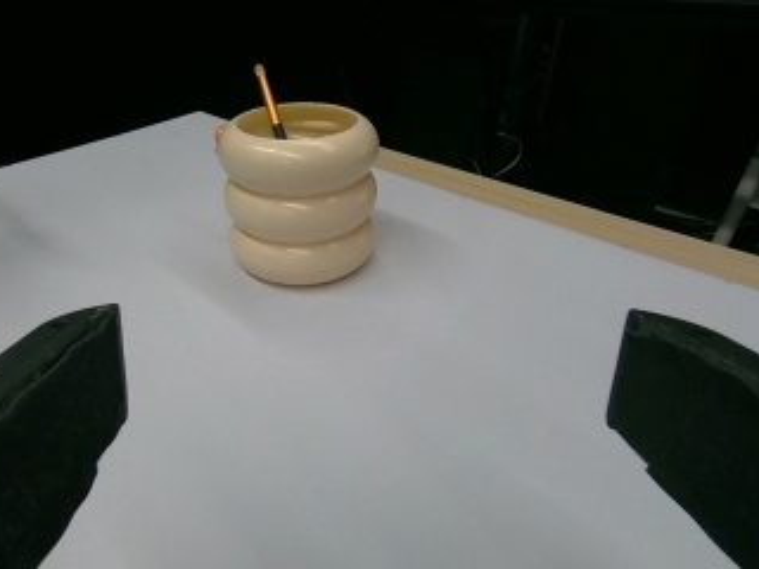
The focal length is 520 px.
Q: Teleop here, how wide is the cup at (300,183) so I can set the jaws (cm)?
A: 9.7 centimeters
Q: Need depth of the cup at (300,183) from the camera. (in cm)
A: 29.7 centimeters
